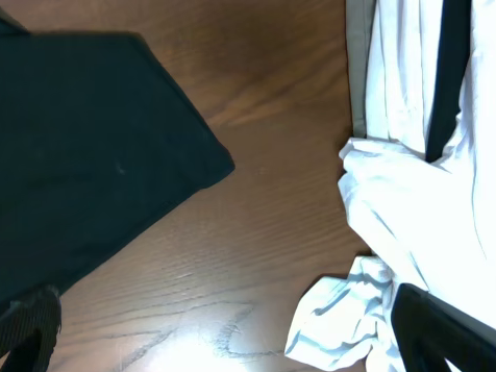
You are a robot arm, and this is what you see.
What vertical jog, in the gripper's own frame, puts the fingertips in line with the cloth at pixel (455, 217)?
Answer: For the arm to point straight at the cloth at pixel (455, 217), its up/down shift in the end effector's frame is 7.2 cm down.
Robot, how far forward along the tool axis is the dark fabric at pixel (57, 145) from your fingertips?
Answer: About 26.4 cm along the axis.
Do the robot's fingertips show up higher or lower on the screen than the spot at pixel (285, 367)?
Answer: The robot's fingertips are higher in the image.
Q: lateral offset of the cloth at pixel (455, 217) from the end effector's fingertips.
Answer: Around 19.6 cm right.
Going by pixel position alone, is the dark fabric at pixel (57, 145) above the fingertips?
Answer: Yes.
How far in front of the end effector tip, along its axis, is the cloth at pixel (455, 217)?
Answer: 17.9 cm ahead.
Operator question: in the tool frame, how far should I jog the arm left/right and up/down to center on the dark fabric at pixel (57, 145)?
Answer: It's 17.6 cm left and 3.6 cm down in the gripper's frame.
